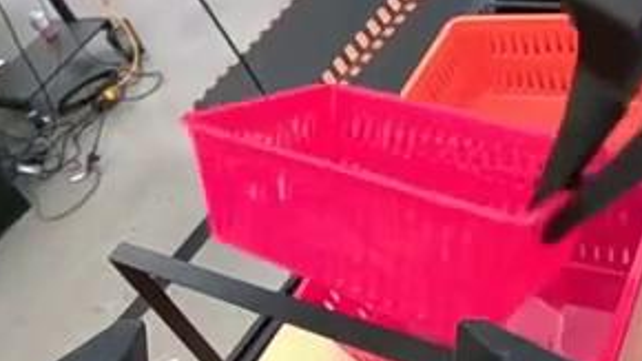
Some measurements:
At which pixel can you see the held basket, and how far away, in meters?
(395, 218), 0.27 metres
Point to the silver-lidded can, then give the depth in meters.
I don't see any silver-lidded can in this image.
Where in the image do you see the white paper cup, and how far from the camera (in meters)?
There isn't a white paper cup in this view.
